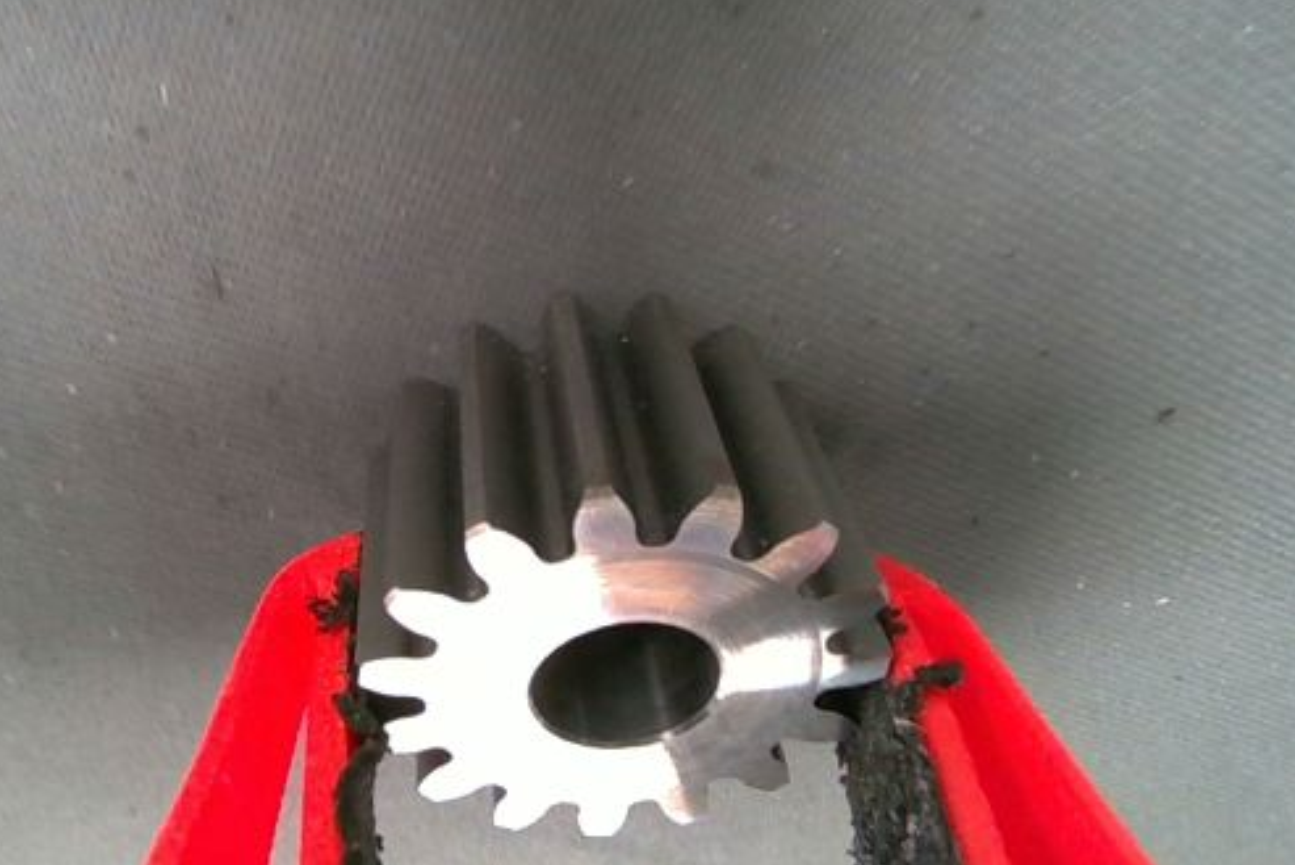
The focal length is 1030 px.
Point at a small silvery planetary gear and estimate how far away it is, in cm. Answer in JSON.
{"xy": [629, 595], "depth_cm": 7.4}
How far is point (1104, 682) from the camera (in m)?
0.125
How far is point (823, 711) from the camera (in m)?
0.081
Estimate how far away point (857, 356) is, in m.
0.094
